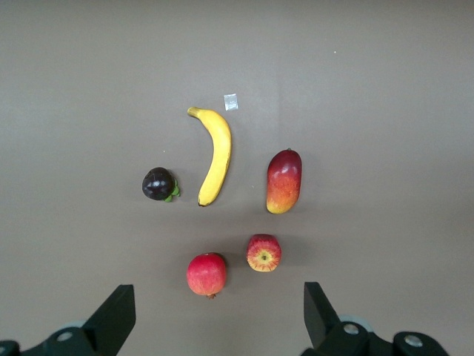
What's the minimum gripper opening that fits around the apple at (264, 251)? 0.062 m
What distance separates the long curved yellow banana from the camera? 0.533 m
